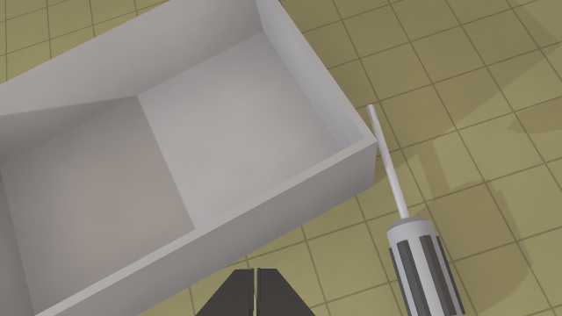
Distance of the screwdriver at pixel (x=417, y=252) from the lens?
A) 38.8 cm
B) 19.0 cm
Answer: B) 19.0 cm
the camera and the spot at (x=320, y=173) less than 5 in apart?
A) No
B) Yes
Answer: A) No
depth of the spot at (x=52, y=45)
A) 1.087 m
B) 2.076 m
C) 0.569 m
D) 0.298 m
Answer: D) 0.298 m
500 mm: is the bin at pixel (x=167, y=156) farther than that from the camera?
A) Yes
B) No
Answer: B) No
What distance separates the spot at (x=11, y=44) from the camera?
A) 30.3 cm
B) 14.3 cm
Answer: A) 30.3 cm
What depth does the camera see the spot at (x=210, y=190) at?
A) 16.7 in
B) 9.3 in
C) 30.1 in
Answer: B) 9.3 in
